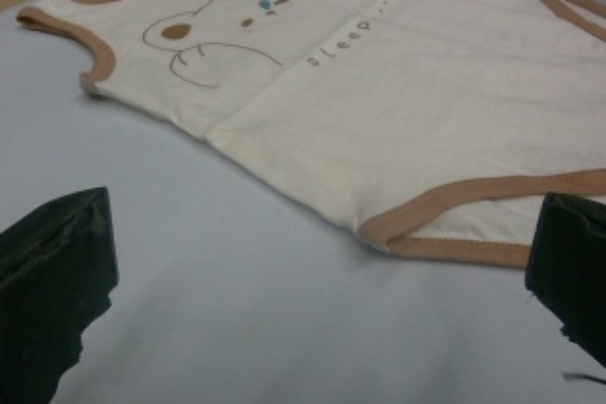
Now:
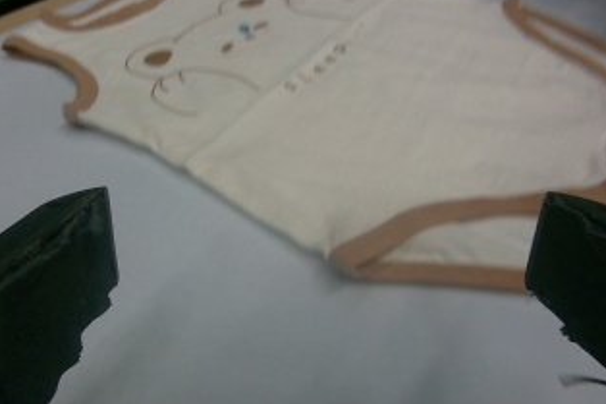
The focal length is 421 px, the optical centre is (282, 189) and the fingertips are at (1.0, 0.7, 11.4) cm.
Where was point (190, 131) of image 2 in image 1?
[210, 104]
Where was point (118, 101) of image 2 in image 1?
[136, 73]
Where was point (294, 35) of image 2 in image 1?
[316, 11]
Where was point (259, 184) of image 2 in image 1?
[283, 158]
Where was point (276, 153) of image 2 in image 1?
[300, 127]
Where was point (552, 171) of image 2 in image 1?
[590, 151]
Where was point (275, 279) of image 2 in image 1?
[300, 253]
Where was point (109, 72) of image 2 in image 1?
[126, 44]
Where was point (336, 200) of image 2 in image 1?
[364, 175]
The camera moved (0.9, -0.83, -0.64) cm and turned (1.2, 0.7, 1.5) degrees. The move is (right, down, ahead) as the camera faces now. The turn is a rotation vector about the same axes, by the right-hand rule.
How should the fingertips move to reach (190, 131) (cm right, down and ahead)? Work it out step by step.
Same point in image 1: (210, 104)
Lens distortion: small
With the camera's turn undone = (210, 104) rotated by (-1.2, -0.7, -1.5) degrees = (203, 115)
Parallax in y = 115 − 131 = -16 px
Pixels from centre = 115 − 189 = -74 px
Depth = (focal length × move down − pixels from centre × move ahead) ÷ parallax = (421 × (-0.83) − (-74) × (-0.64)) ÷ (-16) = (-349.43 − 47.36) ÷ (-16) = -396.79 ÷ (-16) = 24.8 cm
Right of the camera = (x − centre x) × depth ÷ focal length = (190 − 282) × 24.8 ÷ 421 = -5.4 cm
Down from the camera = (y − centre y) × depth ÷ focal length = (131 − 189) × 24.8 ÷ 421 = -3.4 cm
From the fingertips = (right, down, depth) − fingertips = (-5.4, -3.4, 24.8) − (1.0, 0.7, 11.4) = (-6.4, -4.1, 13.4) cm
If I closed now, would that point be between the fingertips? no
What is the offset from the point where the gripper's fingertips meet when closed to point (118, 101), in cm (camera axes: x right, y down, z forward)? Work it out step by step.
Same point in image 1: (136, 73)
Lens distortion: small
With the camera's turn undone = (136, 73) rotated by (-1.2, -0.7, -1.5) degrees = (128, 86)
Parallax in y = 86 − 101 = -15 px
Pixels from centre = 86 − 189 = -103 px
Depth = (focal length × move down − pixels from centre × move ahead) ÷ parallax = (421 × (-0.83) − (-103) × (-0.64)) ÷ (-15) = (-349.43 − 65.92) ÷ (-15) = -415.35 ÷ (-15) = 27.7 cm
Right of the camera = (x − centre x) × depth ÷ focal length = (118 − 282) × 27.7 ÷ 421 = -10.8 cm
Down from the camera = (y − centre y) × depth ÷ focal length = (101 − 189) × 27.7 ÷ 421 = -5.8 cm
From the fingertips = (right, down, depth) − fingertips = (-10.8, -5.8, 27.7) − (1.0, 0.7, 11.4) = (-11.8, -6.5, 16.3) cm
If I closed now, would that point be between the fingertips? no
